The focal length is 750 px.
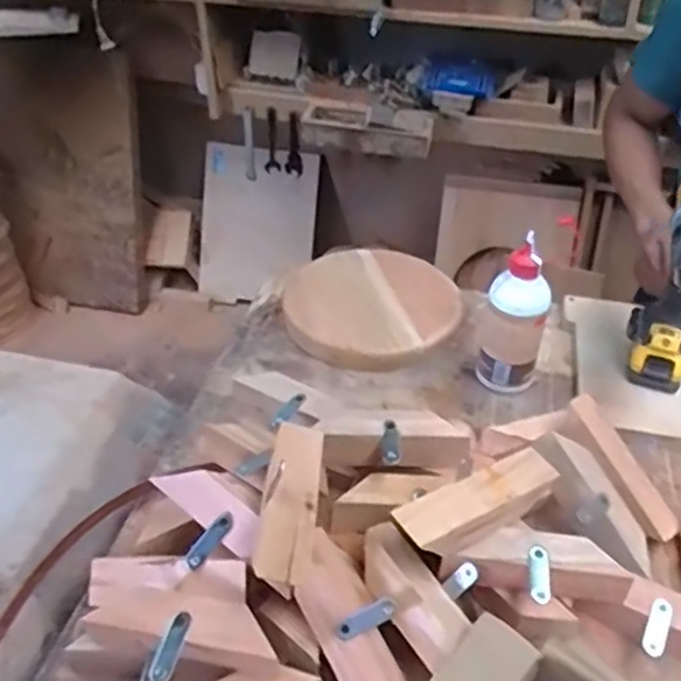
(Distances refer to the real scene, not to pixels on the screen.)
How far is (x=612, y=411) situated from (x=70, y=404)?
0.629 m

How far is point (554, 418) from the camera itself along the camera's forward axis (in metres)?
0.829

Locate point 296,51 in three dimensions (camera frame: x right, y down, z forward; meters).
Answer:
(-0.110, -0.729, 1.861)

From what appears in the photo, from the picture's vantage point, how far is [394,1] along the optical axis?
1638 mm

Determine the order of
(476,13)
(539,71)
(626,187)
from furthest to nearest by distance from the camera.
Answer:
(539,71) → (476,13) → (626,187)

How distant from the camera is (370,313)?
0.984 metres

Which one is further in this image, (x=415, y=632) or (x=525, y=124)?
(x=525, y=124)

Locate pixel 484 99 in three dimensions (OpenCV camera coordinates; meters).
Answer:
(0.347, -0.580, 1.760)

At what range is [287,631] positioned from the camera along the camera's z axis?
2.141 feet

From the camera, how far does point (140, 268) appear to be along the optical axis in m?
2.277

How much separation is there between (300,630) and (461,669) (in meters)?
0.142

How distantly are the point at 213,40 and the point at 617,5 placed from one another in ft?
3.042

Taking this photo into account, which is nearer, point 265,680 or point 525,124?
point 265,680

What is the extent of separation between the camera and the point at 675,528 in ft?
2.430

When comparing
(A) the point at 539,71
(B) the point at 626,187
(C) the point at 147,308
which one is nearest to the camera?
(B) the point at 626,187

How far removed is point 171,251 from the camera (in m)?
2.346

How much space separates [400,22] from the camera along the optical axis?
1673 millimetres

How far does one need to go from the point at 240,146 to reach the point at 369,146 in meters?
0.413

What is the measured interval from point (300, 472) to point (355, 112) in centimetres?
136.1

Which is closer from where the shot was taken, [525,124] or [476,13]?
[476,13]

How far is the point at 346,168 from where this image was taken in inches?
82.73

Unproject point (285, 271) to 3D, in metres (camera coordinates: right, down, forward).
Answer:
(-0.082, -0.104, 1.109)

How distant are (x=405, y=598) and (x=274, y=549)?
0.402 ft
